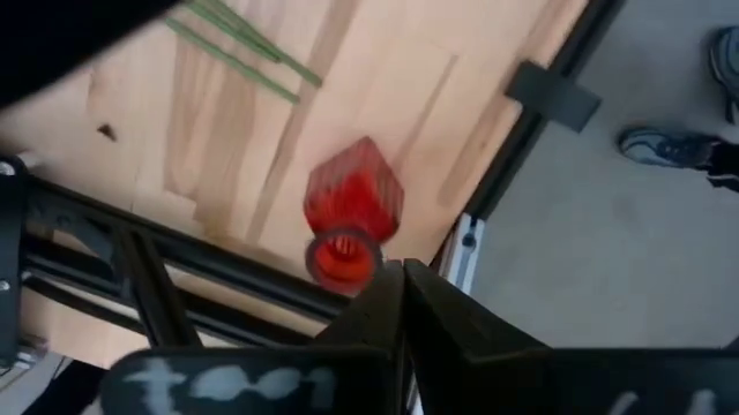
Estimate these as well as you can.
Does the spot at pixel x=159, y=213 appear deeper in the image than the red vase at x=351, y=208? True or false?
Answer: True
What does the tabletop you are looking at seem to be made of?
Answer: It seems to be made of light-coloured wood.
How far off is the red vase at x=351, y=208 from the spot at pixel x=194, y=113? Roughly is fine.
Answer: Approx. 0.14 meters
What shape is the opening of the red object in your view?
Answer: Round, like a ring
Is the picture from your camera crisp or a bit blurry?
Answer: A bit blurry
